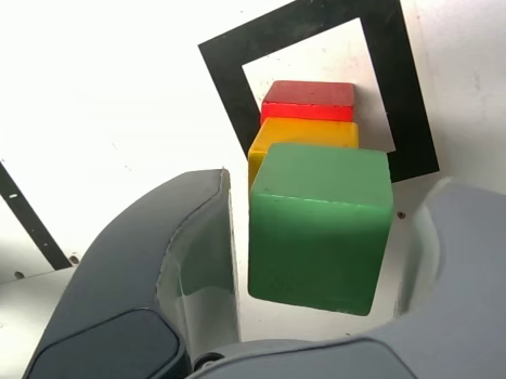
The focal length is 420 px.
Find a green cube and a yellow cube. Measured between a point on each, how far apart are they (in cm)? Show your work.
Green cube: at (321, 200), depth ≈ 11.1 cm
Yellow cube: at (277, 130), depth ≈ 17.5 cm
Offset in the image plane ≈ 3.1 cm
Depth offset = 17.5 - 11.1 = 6.4 cm
Straight-line distance = √(offset in the image plane² + depth offset²) = √(3.1² + 6.4²) = 7.1 cm
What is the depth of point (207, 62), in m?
0.226
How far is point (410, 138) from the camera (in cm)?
21.9
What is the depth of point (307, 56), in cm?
21.2
